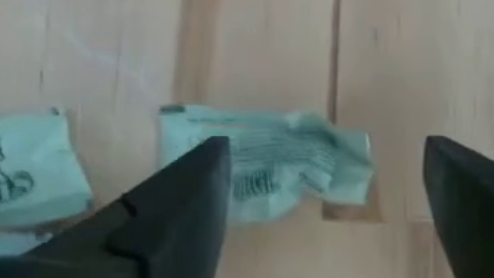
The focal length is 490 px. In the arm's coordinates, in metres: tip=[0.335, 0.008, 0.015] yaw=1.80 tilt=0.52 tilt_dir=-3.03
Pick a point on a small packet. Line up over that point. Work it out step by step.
Small packet: pixel (298, 156)
Going straight down, the gripper lands at: (325, 161)
Error right in the picture ~ -0.008 m
Error up in the picture ~ 0.002 m
Picture right, in the arm's axes = (cos(yaw), sin(yaw)) = (cos(1.80), sin(1.80)) = (-0.227, 0.974)
Picture up, in the arm's axes = (-sin(yaw), cos(yaw)) = (-0.974, -0.227)
Move = error right * picture right + error up * picture up = -0.008 * (-0.227, 0.974) + 0.002 * (-0.974, -0.227) = (0.000, -0.008) m
Target = tip + move = (0.335, 0.008) + (0.000, -0.008) = (0.335, 0.000) m
Length of the move = sqrt(0.000**2 + (-0.008)**2) = 0.008 m
Lined up before the move (within 0.02 m)? 0.008 < 0.02, so yes
